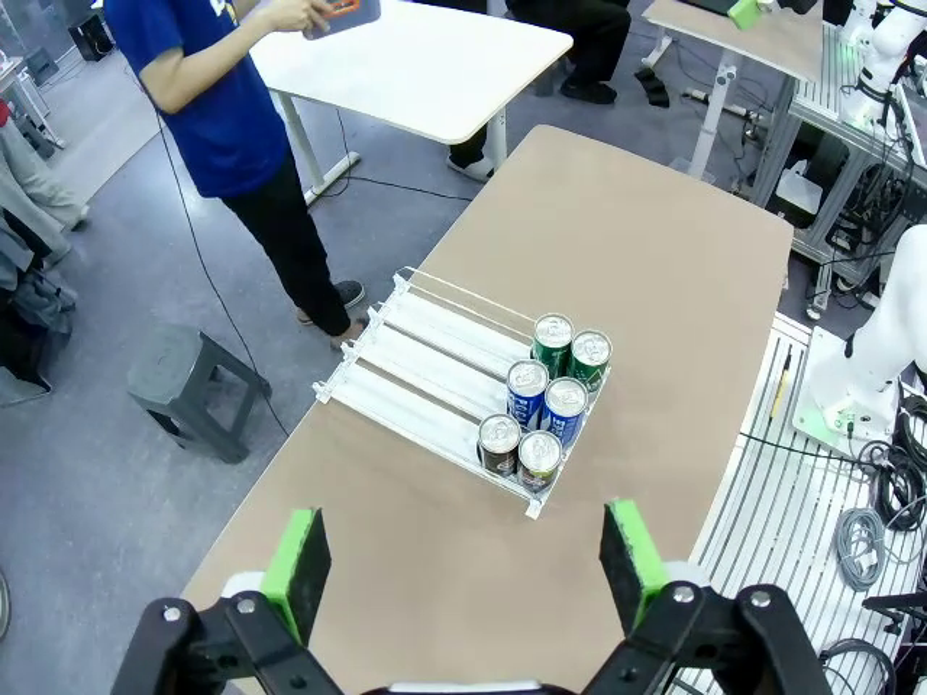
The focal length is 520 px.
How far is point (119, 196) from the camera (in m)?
2.483
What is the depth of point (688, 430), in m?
0.723
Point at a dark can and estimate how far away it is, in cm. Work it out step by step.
Position in the image: (500, 433)
Endpoints: (478, 444), (517, 444)
Size in pixels = 517 - 478 = 39 px
Physical size ≈ 4.6 cm
Distance from the camera = focal length × physical size / size in pixels = 520 × 4.6 / 39 = 61.3 cm
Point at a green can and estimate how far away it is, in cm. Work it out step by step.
Position in the image: (552, 329)
Endpoints: (534, 344), (570, 349)
Size in pixels = √((570 - 534)² + (349 - 344)²) = 36 px
Physical size ≈ 4.6 cm
Distance from the camera = focal length × physical size / size in pixels = 520 × 4.6 / 36 = 66.4 cm
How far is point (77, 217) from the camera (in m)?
2.319
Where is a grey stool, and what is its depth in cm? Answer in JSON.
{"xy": [178, 362], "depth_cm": 139.8}
